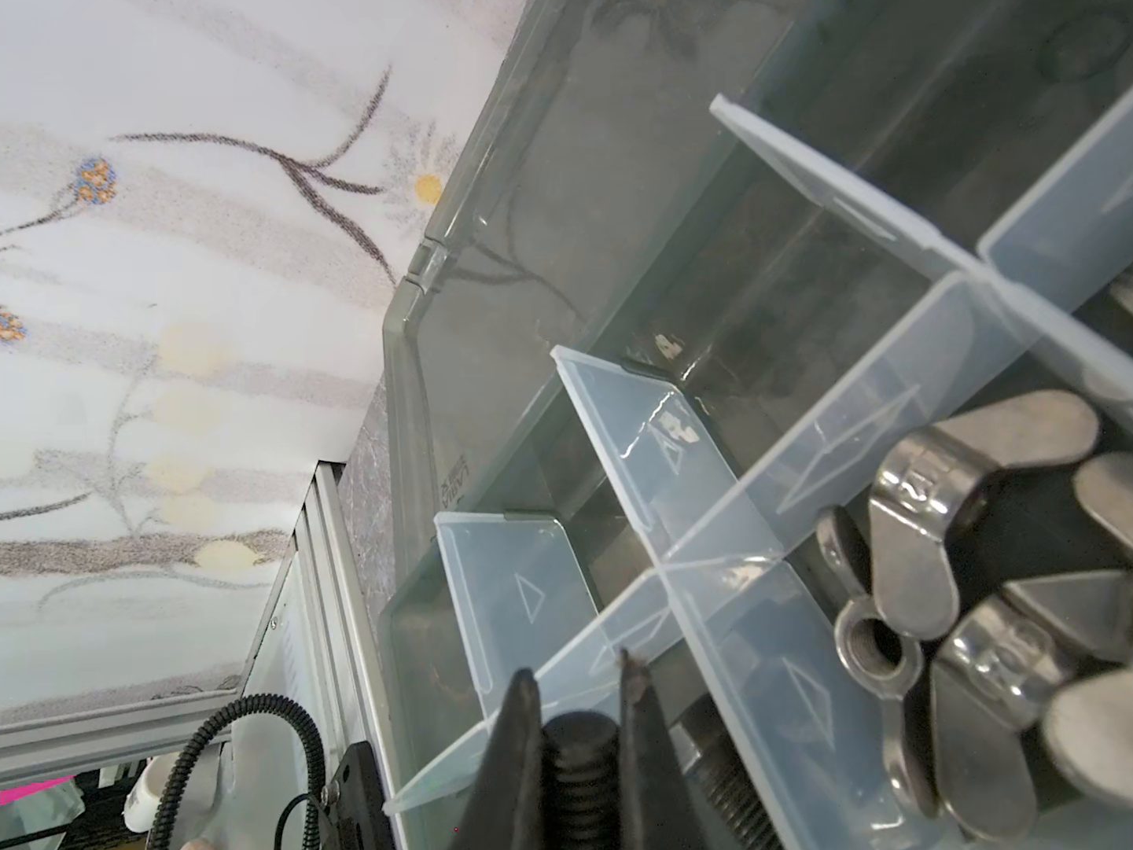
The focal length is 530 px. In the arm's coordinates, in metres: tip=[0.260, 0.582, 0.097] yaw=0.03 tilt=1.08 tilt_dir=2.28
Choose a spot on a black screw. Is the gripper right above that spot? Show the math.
Black screw: pixel (580, 769)
Going straight down, the gripper lands at: (786, 658)
Gap right in the image ≈ 0.019 m, after correcting for the viewing angle (in raw pixels, the point is left of the landing spot)
Gap up in the image ≈ -0.003 m
Image right, in the arm's axes = (cos(yaw), sin(yaw)) = (cos(0.03), sin(0.03)) = (1.000, 0.030)
Image up, in the arm's axes = (-sin(yaw), cos(yaw)) = (-0.030, 1.000)
Move = gap right × image right + gap up × image up = 0.019 × (1.000, 0.030) + (-0.003) × (-0.030, 1.000) = (0.019, -0.002) m
Goal = tip + move = (0.260, 0.582) + (0.019, -0.002) = (0.279, 0.580) m
Length of the move = √(0.019² + (-0.002)²) = 0.019 m
Lined up (within 0.02 m)? 0.019 < 0.02, so yes
